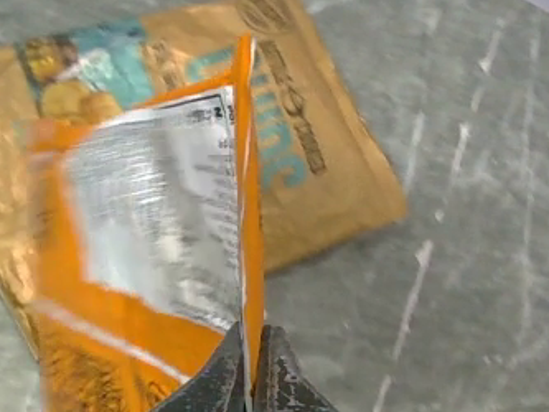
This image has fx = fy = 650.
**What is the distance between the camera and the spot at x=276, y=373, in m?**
Measured from the camera, the spot at x=276, y=373 is 0.108 m away.

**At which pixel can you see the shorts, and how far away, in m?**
I can't find the shorts in this picture.

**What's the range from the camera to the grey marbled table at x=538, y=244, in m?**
In this image, the depth of the grey marbled table at x=538, y=244 is roughly 0.521 m.

